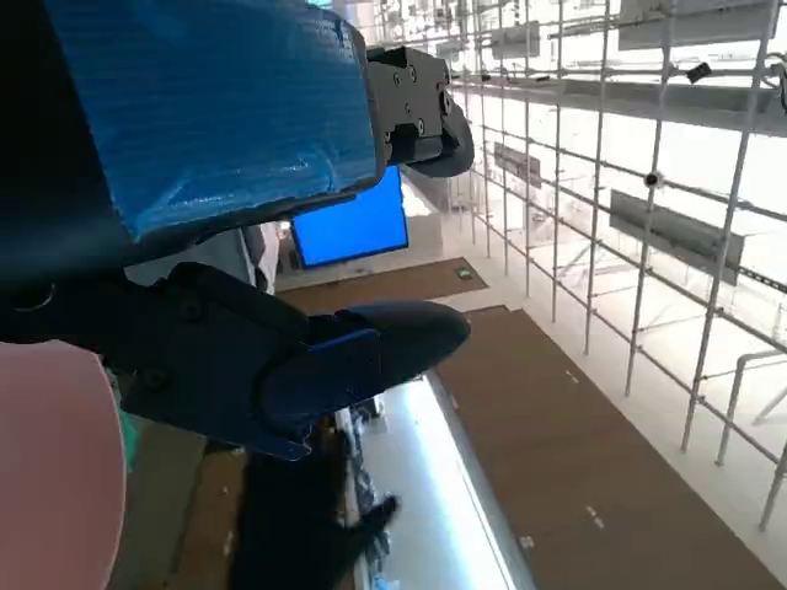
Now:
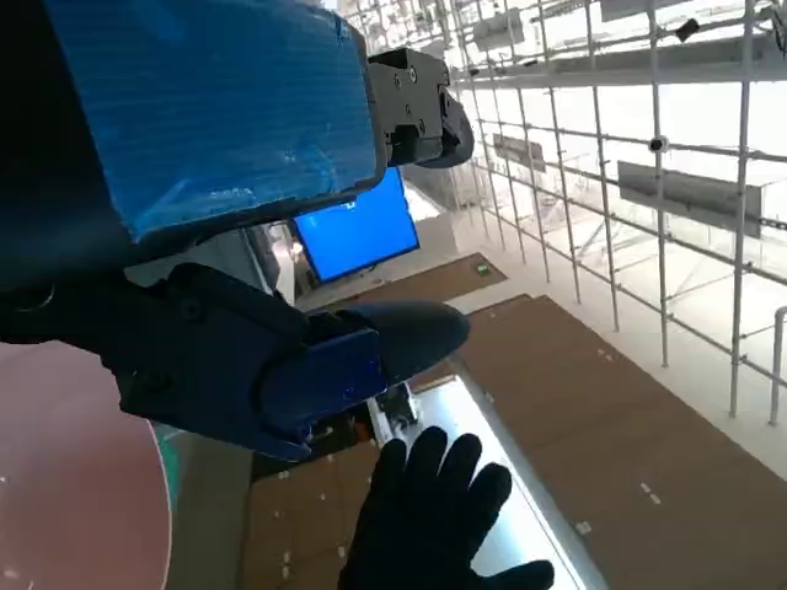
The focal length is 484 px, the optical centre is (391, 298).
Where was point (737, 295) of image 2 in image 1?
[705, 337]
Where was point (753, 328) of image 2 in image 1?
[715, 371]
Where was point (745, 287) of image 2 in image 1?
[714, 330]
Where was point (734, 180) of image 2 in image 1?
[720, 225]
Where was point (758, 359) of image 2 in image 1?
[715, 401]
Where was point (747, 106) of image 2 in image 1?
[743, 156]
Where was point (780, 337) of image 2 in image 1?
[739, 383]
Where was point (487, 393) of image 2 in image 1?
[450, 396]
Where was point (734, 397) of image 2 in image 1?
[687, 434]
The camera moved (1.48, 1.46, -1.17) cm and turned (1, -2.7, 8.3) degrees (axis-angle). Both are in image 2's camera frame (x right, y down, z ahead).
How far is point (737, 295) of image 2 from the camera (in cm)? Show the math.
In image 1: (705, 337)
Lens distortion: small
Without the rotation = (705, 337) rotated by (-1, 2.7, -8.3) degrees = (742, 298)
Disparity in x = 742 - 737 = 5 px, too small to triangulate
Depth ≈ 269.1 cm
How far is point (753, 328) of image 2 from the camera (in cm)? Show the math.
In image 1: (715, 371)
Lens distortion: small
Without the rotation = (715, 371) rotated by (-1, 2.7, -8.3) degrees = (758, 331)
Disparity in x = 758 - 753 = 5 px, too small to triangulate
Depth ≈ 272.7 cm
